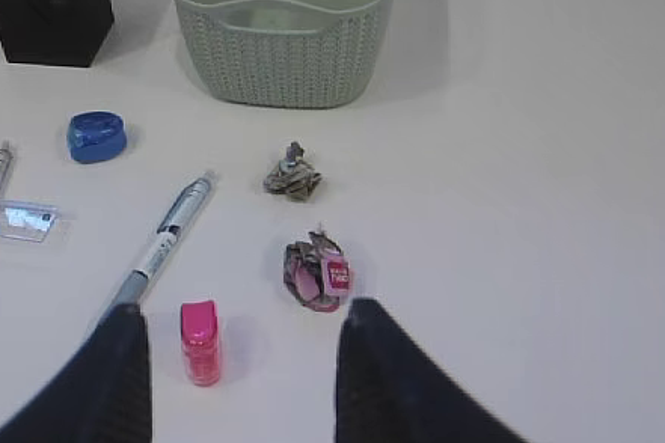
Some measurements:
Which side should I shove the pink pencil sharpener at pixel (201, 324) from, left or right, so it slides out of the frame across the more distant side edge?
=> left
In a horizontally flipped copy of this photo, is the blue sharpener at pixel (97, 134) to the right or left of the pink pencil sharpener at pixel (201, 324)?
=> right
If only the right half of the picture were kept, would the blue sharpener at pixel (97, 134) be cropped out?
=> yes
